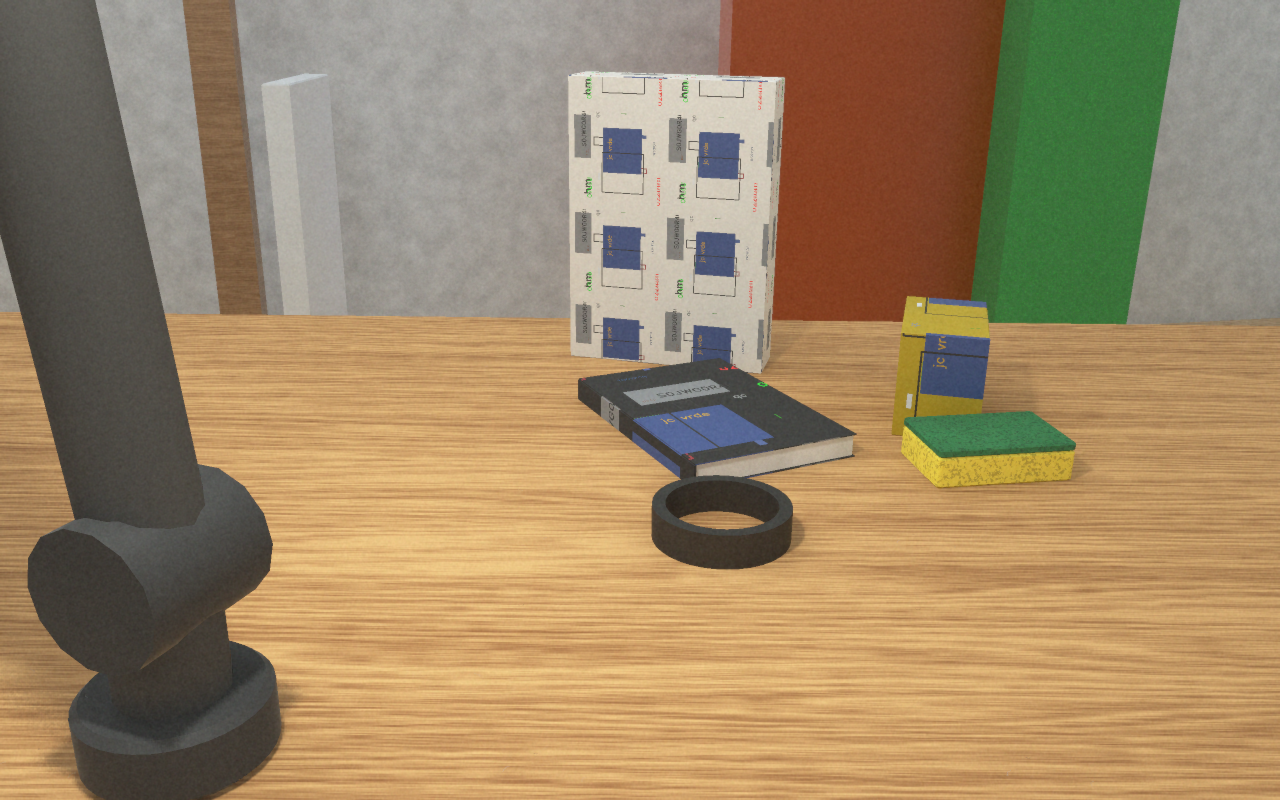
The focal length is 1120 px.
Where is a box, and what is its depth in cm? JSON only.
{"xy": [673, 216], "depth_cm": 104.7}
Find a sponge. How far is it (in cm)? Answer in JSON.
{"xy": [987, 449], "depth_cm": 82.4}
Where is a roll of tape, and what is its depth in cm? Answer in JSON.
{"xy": [721, 542], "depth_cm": 70.2}
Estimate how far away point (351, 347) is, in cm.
114.0
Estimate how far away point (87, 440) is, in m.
0.46
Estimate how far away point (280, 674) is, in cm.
59.4
